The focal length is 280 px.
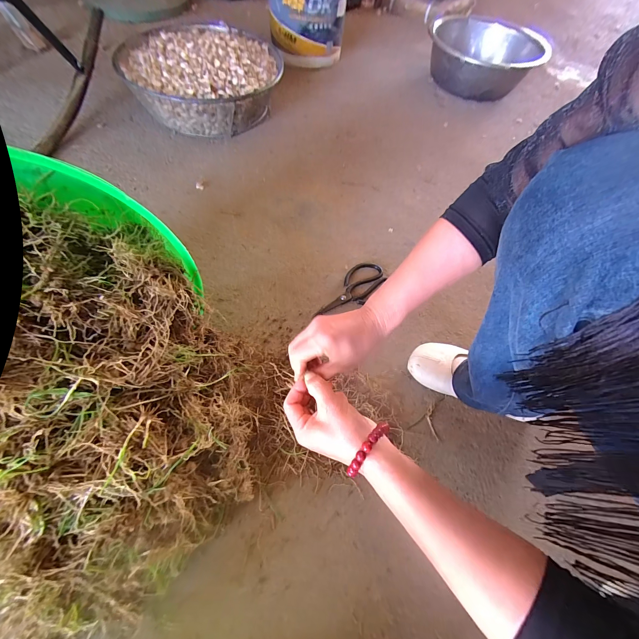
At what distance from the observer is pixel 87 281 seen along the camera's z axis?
1.143 ft

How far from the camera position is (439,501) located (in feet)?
0.79

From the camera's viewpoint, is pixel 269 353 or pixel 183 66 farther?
pixel 183 66

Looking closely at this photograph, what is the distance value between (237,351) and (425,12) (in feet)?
6.02

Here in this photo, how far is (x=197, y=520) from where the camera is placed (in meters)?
0.36

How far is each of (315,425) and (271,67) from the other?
1.05 metres

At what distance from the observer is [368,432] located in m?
0.28

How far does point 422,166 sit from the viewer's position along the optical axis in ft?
2.68

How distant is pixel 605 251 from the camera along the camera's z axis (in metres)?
0.15

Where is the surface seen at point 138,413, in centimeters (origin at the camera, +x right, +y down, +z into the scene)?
(-22.6, 11.8, 35.1)

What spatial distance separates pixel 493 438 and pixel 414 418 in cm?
13.4

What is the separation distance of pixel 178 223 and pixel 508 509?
0.79 meters

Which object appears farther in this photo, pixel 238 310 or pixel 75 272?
pixel 238 310

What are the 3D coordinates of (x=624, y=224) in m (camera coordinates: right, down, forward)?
(0.158, -0.049, 0.146)

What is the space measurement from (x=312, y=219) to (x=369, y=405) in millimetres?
473

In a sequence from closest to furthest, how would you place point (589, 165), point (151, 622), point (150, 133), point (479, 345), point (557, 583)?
point (589, 165), point (557, 583), point (479, 345), point (151, 622), point (150, 133)

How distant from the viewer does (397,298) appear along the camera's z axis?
0.33m

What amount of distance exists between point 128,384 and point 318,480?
303mm

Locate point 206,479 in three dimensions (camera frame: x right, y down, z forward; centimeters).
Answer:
(-15.5, 21.9, 38.4)

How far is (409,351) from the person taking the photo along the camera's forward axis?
1.799 ft

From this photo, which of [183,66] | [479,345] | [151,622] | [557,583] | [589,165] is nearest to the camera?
[589,165]

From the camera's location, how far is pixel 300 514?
409 mm

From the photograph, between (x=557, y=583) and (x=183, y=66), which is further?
(x=183, y=66)
